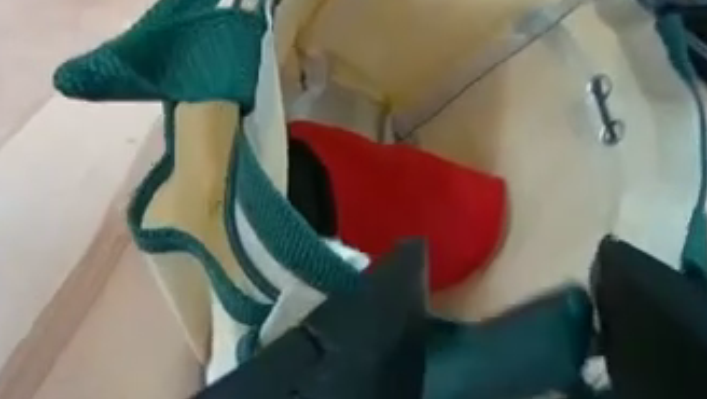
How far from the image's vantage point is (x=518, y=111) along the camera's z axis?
0.950 feet

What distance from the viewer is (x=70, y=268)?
255 mm

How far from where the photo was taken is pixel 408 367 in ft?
0.284

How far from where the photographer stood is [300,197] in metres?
0.242

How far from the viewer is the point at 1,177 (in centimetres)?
25.8

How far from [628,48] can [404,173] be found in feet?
0.314

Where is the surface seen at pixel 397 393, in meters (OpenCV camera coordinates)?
(0.005, 0.022, 0.081)

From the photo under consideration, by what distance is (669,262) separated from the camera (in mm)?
181

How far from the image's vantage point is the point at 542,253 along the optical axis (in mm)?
257

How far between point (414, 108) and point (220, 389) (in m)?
0.280

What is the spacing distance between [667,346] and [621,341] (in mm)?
15

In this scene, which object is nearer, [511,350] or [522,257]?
[511,350]

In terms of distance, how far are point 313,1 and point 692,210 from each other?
0.156 meters

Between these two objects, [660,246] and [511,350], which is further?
[660,246]

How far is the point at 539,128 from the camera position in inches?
11.05

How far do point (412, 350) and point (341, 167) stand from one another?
16.2 cm

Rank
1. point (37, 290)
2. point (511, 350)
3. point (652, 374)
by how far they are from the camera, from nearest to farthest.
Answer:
point (652, 374), point (511, 350), point (37, 290)

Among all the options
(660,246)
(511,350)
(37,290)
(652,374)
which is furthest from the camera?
(37,290)

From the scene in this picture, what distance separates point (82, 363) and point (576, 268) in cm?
16.4

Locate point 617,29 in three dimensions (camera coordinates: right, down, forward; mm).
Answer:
(99, -64, 247)

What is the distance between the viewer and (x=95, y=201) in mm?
271

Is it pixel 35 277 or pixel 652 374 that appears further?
pixel 35 277

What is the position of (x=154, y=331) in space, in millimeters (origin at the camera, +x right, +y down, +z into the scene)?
(-68, 45, 258)
